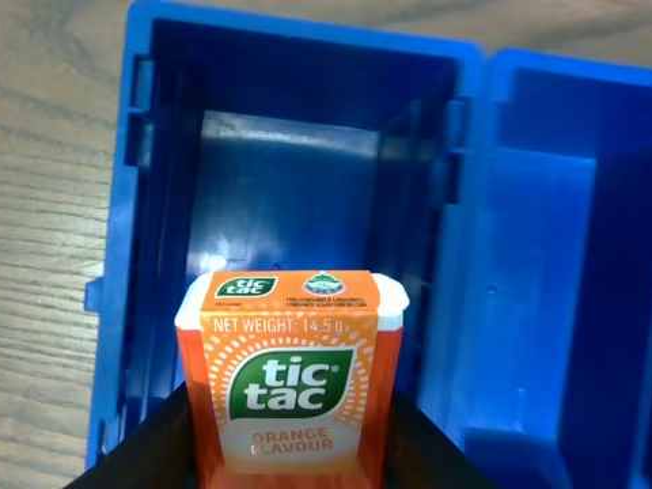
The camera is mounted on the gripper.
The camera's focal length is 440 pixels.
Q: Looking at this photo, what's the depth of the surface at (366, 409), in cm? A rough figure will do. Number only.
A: 8
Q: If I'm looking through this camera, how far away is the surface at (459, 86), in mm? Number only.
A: 126
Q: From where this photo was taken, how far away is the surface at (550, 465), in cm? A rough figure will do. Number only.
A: 21
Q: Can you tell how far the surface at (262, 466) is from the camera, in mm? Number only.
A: 79
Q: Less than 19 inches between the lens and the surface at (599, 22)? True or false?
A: true
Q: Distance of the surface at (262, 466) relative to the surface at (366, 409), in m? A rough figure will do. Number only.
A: 0.02
